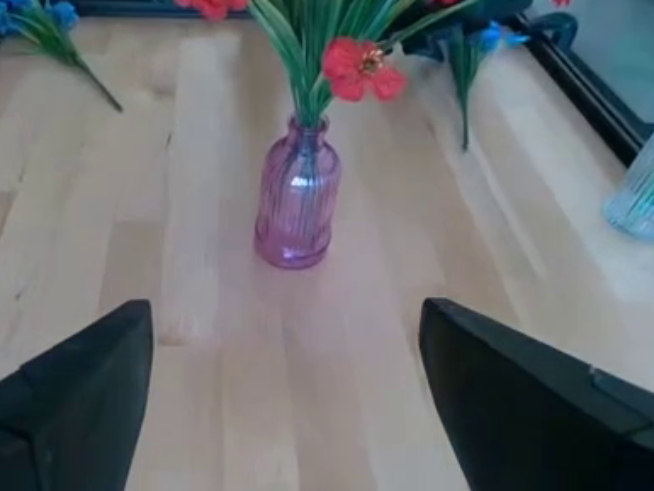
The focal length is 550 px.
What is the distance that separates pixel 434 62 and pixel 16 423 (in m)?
0.75

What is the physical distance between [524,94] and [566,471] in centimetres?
70.1

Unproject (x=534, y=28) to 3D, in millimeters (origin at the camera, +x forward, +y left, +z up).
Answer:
(801, -282, 302)

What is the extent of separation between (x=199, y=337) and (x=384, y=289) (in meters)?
0.16

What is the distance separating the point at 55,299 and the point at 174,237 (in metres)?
0.11

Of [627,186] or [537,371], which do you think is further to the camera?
[627,186]

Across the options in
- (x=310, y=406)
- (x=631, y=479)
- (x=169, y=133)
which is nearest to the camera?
(x=631, y=479)

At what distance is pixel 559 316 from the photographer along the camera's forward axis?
472mm

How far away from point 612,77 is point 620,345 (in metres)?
2.56

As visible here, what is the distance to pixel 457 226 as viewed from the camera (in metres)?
0.53

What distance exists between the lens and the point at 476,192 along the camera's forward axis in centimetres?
56.7

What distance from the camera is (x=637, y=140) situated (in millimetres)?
637

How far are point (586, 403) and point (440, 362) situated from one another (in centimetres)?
4.0

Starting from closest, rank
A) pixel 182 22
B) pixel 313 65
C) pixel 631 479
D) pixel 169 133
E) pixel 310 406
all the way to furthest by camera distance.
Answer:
pixel 631 479 → pixel 313 65 → pixel 310 406 → pixel 169 133 → pixel 182 22

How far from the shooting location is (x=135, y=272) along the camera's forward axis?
17.17 inches

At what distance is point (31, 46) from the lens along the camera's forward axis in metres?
0.66

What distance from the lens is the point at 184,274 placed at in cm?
44.3

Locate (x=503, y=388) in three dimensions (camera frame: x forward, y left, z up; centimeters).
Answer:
(8.9, -2.6, -2.2)

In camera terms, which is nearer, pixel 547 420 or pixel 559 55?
pixel 547 420

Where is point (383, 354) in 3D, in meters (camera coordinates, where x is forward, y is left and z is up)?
(0.421, -0.039, -0.080)

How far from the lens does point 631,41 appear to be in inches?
114.97

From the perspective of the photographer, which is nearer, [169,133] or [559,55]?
[169,133]

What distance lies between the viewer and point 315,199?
41.5 cm
